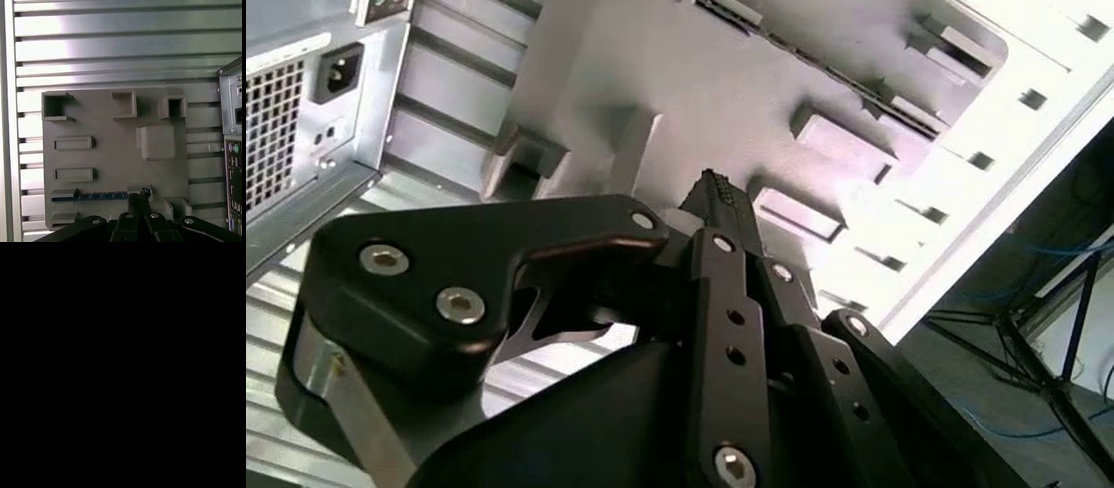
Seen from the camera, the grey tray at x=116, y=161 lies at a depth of 299 mm.
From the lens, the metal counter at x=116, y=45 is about 313 mm away.
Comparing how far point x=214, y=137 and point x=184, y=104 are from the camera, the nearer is point x=184, y=104.
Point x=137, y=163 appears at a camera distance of 300 mm.
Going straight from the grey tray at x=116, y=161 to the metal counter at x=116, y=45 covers 179 mm.
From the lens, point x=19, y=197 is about 302 mm away.
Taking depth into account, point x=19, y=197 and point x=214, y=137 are 314 mm apart.
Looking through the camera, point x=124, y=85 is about 311 mm away.
